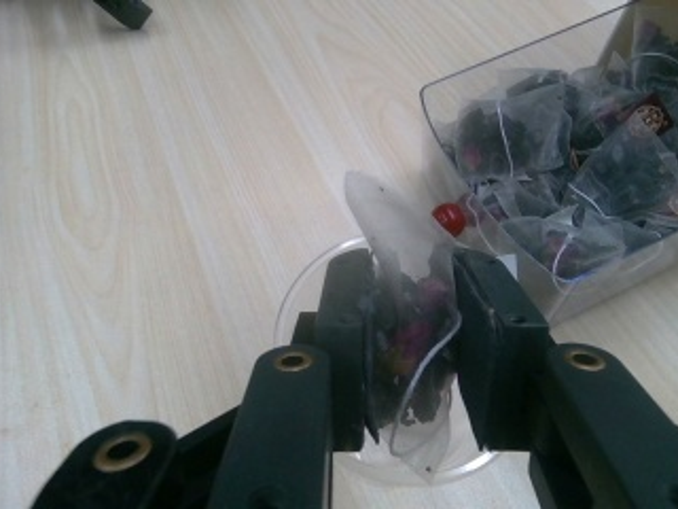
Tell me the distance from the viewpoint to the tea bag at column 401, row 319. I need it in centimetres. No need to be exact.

9 centimetres

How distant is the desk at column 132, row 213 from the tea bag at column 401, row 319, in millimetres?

217 millimetres

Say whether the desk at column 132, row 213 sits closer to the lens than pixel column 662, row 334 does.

Nope

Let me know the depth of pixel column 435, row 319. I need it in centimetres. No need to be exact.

9 centimetres

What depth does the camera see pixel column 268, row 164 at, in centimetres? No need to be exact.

28 centimetres

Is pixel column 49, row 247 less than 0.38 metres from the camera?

Yep

